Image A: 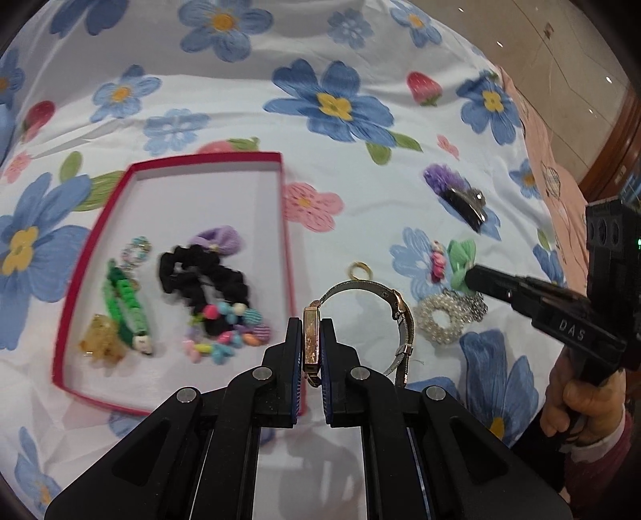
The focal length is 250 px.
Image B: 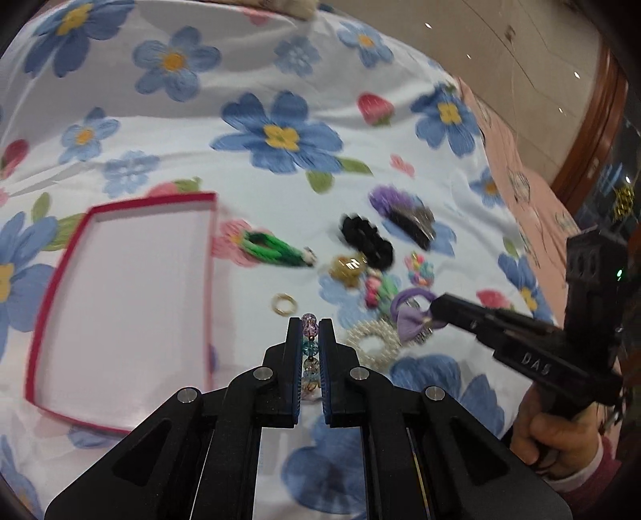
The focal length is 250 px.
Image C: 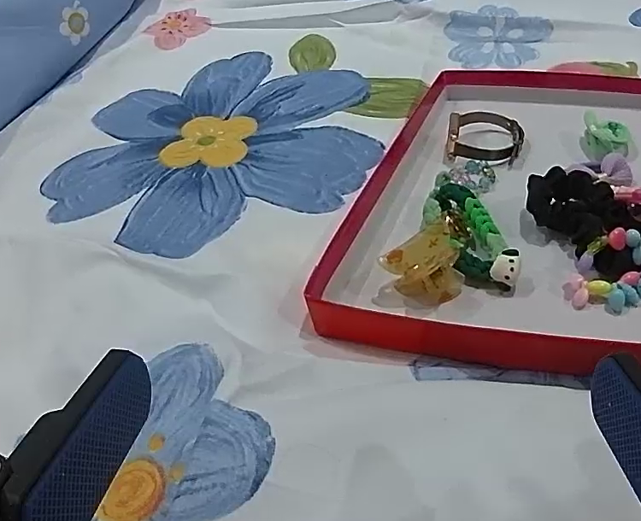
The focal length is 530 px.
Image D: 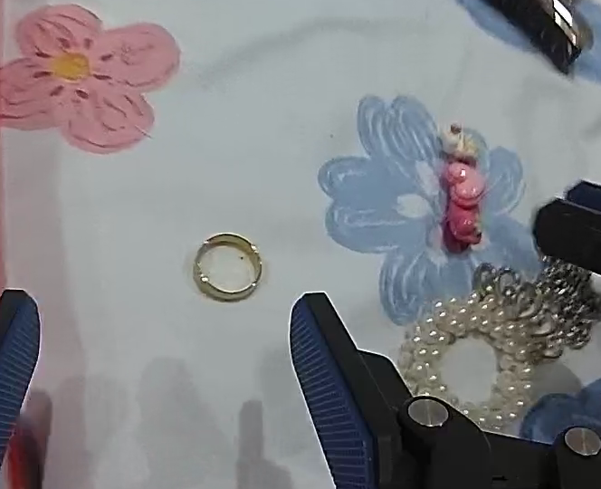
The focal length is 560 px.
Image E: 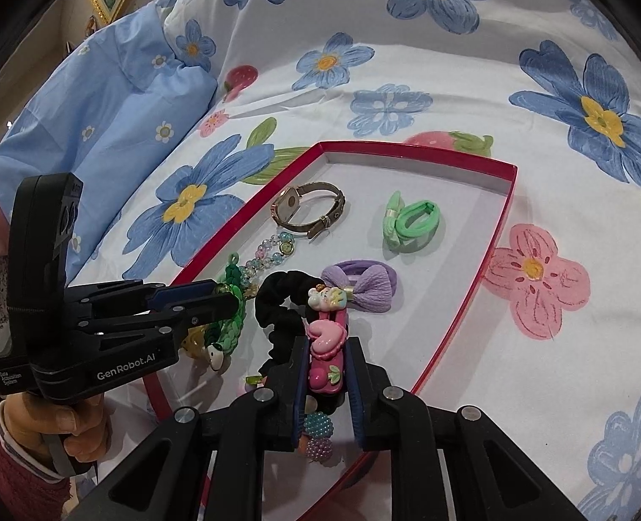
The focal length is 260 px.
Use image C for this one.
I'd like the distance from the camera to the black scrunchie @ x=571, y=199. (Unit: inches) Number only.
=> 11.4
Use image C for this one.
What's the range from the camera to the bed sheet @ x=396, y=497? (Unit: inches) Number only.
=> 6.1
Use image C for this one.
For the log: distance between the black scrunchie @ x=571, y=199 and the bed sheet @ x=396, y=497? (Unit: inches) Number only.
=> 8.6
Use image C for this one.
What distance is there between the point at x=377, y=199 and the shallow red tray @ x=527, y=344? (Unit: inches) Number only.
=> 5.9
